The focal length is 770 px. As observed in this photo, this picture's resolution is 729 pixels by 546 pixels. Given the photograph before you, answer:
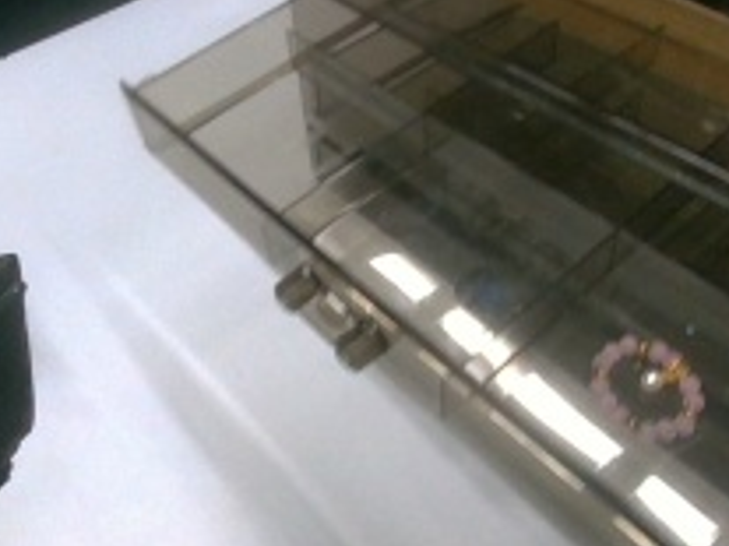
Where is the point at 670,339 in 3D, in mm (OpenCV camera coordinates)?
(84, 18, 216)

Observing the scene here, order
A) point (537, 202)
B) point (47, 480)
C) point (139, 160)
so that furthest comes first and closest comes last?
point (139, 160)
point (47, 480)
point (537, 202)

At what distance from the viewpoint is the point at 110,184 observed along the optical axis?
0.36 m

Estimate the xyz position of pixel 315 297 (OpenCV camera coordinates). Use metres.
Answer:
(-0.013, 0.006, 0.205)

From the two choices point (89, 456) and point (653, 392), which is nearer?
point (653, 392)

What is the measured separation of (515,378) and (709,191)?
0.361ft

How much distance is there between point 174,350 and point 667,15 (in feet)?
0.78

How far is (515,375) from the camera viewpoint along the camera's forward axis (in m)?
0.28

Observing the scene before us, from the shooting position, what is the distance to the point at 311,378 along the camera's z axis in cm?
28.4

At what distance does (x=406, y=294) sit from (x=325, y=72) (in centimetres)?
9.2

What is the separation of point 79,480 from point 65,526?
0.053 feet

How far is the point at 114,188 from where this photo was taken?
358mm

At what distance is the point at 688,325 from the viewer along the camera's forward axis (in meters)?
0.21

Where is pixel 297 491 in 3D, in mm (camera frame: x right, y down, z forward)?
(-22, 72, 256)

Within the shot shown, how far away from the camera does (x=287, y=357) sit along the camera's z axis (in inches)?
11.45

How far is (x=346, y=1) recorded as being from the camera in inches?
10.16

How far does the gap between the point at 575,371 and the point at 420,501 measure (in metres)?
0.07

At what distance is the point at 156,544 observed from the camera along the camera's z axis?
246 mm

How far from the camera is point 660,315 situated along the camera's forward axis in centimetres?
21.4

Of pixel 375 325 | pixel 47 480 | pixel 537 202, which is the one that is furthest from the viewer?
pixel 47 480

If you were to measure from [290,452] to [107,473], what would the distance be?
6.4 centimetres

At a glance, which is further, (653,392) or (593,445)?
(593,445)
